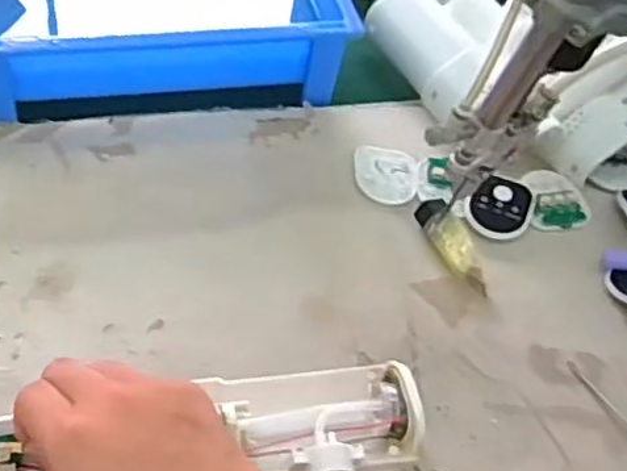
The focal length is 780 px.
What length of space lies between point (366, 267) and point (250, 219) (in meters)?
0.092

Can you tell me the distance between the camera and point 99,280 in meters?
0.521

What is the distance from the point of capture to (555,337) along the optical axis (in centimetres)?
55.7

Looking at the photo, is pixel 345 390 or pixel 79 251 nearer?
pixel 345 390

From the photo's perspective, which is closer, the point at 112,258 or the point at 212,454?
the point at 212,454

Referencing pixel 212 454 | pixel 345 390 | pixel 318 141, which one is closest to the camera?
pixel 212 454

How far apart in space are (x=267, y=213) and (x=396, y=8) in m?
0.268

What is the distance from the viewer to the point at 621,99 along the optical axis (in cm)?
64.9

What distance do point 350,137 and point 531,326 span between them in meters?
0.212

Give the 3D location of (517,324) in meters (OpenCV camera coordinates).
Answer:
(0.141, 0.062, 0.557)

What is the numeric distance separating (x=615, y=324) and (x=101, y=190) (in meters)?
0.384

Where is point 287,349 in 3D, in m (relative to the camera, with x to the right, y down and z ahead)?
(-0.017, 0.074, 0.504)

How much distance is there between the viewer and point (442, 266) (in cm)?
56.9

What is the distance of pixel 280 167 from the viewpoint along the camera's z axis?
1.985ft

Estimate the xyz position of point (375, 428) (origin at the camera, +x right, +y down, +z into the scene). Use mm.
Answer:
(36, 114, 458)

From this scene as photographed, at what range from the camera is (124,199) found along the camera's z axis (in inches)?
22.36

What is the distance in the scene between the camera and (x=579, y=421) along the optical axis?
50.6cm

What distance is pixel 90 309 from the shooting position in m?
0.506

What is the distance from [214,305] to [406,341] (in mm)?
131

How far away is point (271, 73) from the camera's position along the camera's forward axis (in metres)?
0.650

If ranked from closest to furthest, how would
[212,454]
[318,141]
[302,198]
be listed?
[212,454] < [302,198] < [318,141]

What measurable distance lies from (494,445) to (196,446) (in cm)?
23.1

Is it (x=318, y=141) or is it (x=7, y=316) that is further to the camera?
(x=318, y=141)
